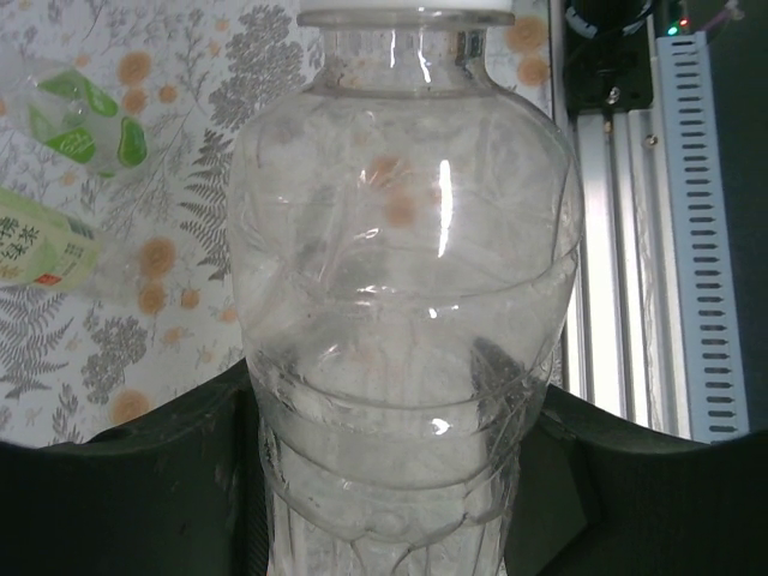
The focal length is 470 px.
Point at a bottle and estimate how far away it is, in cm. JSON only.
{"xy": [54, 105], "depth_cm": 36.5}
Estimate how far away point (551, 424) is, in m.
0.082
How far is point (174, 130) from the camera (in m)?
0.477
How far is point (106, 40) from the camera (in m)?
0.513
